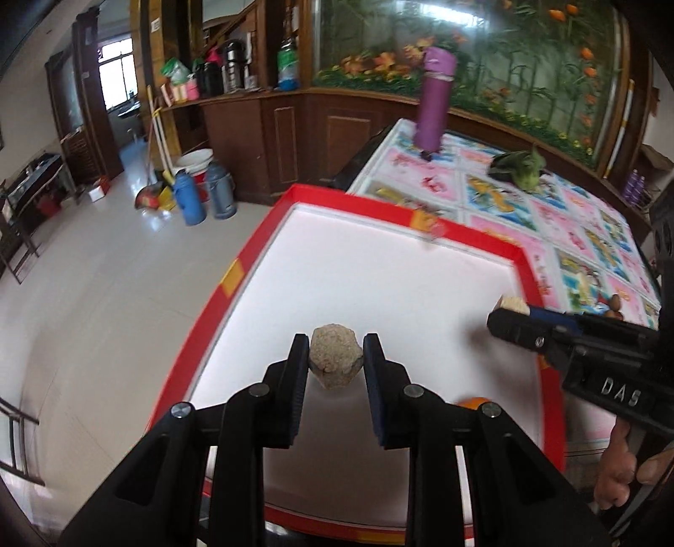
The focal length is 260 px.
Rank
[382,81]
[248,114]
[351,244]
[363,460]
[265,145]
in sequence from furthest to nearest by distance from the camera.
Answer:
1. [265,145]
2. [248,114]
3. [382,81]
4. [351,244]
5. [363,460]

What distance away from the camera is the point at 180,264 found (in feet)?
4.076

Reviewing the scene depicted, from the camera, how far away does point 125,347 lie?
887 mm

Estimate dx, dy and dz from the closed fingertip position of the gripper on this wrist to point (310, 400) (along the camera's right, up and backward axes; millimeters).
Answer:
(-14, -40, -15)

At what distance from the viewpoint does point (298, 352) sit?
0.102 m

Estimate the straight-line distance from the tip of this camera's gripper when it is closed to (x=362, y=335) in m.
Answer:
0.051

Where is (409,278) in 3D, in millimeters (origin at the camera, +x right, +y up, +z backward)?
(64, -1, -216)

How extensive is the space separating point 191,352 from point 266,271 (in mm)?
93

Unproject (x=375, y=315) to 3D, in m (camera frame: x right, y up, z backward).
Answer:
(0.030, -0.028, -0.189)

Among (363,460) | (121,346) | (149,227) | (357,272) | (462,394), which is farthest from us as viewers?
(149,227)

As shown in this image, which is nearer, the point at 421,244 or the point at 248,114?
the point at 421,244

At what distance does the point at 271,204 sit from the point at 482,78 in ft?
4.743

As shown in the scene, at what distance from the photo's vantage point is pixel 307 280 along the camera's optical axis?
205mm

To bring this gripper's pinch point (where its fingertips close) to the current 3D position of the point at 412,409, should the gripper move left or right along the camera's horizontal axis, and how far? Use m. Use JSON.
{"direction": "right", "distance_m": 0.024}

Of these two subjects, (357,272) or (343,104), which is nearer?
(357,272)

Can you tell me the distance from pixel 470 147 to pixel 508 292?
1.529ft

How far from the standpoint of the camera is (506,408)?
141mm

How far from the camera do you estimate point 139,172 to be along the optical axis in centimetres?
214.2

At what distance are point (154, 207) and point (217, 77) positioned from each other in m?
1.082

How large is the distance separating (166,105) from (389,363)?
6.467ft

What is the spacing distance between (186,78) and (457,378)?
1.826 metres

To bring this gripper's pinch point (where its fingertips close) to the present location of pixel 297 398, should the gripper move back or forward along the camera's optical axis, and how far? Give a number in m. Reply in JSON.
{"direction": "back", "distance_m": 0.049}

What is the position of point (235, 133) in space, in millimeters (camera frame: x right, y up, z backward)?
(-564, 820, -1234)

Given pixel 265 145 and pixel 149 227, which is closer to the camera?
pixel 265 145

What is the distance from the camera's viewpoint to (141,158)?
2421 millimetres

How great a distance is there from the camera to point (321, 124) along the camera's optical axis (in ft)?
4.068

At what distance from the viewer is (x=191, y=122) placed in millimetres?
1460
